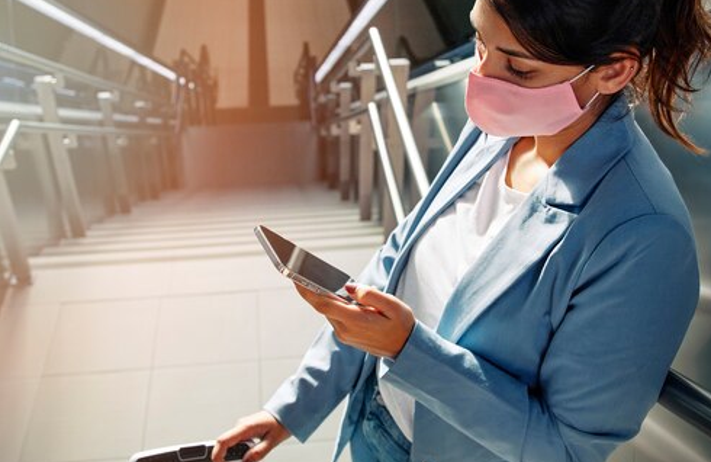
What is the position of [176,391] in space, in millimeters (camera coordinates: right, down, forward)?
(-754, 677, 2571)

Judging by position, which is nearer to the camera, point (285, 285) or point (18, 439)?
point (18, 439)

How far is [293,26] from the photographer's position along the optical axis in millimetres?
7041

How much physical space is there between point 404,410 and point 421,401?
19 centimetres

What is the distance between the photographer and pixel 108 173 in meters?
5.74

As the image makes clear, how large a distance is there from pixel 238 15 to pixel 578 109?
5.47m

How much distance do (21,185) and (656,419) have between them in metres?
3.40

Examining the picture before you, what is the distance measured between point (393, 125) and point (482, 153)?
8.08 feet

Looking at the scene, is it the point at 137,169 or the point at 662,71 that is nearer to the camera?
the point at 662,71

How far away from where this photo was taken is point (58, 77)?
446 cm

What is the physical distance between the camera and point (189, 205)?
6384 mm

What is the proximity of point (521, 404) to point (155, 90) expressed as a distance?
772 cm

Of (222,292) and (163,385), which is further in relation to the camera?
(222,292)

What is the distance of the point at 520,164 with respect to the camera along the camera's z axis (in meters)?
0.98

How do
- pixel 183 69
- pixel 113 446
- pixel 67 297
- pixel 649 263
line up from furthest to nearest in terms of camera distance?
pixel 183 69, pixel 67 297, pixel 113 446, pixel 649 263

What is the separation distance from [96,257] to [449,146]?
2166 millimetres

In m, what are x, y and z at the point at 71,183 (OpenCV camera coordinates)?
(-1.93, -0.32, 4.20)

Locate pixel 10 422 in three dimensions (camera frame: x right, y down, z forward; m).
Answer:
(-1.38, 0.77, 2.48)

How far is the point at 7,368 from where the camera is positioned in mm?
2628

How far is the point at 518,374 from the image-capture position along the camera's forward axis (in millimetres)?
822

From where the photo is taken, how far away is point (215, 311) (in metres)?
2.99

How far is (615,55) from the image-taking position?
2.54ft

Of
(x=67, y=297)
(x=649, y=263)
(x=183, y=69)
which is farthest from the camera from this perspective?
(x=183, y=69)
